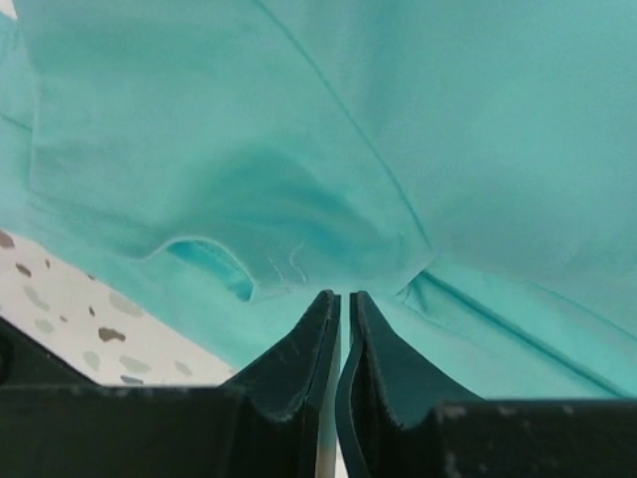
Prompt: how far is it the surface at <385, 284> to the surface at <124, 297>
Response: ~153 millimetres

Prompt: Please compare the surface at <385, 284> and the surface at <124, 297> and say which is nearer to the camera.
Response: Should be the surface at <385, 284>.

Prompt: Compute the depth of the surface at <625, 376> in camera coordinates.
Response: Somewhere near 196 millimetres.

Prompt: Depth ordering question: the surface at <155, 265> in front of the surface at <552, 255> relative to the camera?
Response: no

Prompt: how far is it the surface at <507, 372> to the surface at <589, 13>
Response: Estimated: 140 millimetres.

Prompt: Is the separation between the surface at <589, 13> and the camera under 300 millimetres?
Response: yes

Prompt: How far from the surface at <552, 255> is the surface at <625, 376>?
Response: It's about 64 millimetres.

Prompt: I'd like the distance from the camera to the surface at <507, 372>.
Response: Close to 213 millimetres.

